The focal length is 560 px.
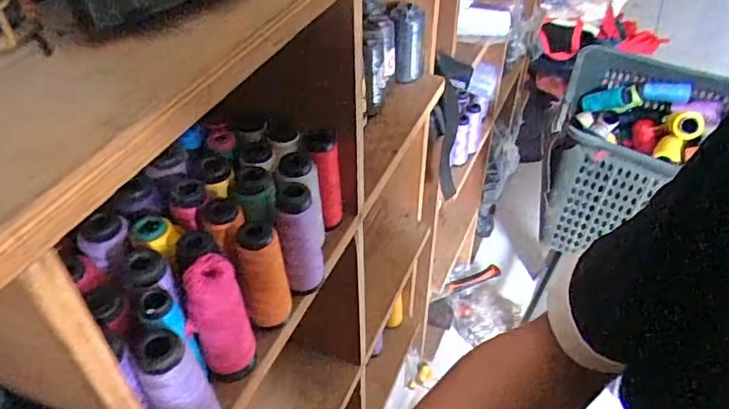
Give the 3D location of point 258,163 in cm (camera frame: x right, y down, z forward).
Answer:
(-9.9, -3.8, 53.2)

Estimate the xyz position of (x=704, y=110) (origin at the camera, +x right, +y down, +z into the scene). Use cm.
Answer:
(73.1, -20.3, 121.4)

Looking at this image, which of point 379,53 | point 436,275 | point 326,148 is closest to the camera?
point 326,148

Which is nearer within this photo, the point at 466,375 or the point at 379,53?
the point at 466,375

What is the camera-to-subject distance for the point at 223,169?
51.8 centimetres

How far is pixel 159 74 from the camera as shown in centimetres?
31.2

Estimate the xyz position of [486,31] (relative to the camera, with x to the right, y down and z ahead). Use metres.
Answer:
(0.222, -0.316, 1.029)

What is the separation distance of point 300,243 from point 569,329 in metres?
0.249

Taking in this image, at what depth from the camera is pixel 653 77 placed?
4.305 feet

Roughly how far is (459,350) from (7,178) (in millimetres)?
1514

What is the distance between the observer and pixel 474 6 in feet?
3.399

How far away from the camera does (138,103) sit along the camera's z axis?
29.1cm

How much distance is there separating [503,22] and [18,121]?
0.923 meters

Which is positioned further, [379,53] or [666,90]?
[666,90]

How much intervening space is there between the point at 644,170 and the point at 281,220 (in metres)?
0.835

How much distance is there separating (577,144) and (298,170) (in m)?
0.739

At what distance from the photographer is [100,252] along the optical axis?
0.464 m

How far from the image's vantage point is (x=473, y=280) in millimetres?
1685

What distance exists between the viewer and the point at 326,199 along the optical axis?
0.598m

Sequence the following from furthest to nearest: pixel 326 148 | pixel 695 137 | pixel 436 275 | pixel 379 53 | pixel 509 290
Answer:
pixel 509 290 > pixel 436 275 > pixel 695 137 > pixel 379 53 > pixel 326 148

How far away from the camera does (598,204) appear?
3.794 feet

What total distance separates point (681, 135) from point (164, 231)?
1133 mm

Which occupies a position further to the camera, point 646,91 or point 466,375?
point 646,91
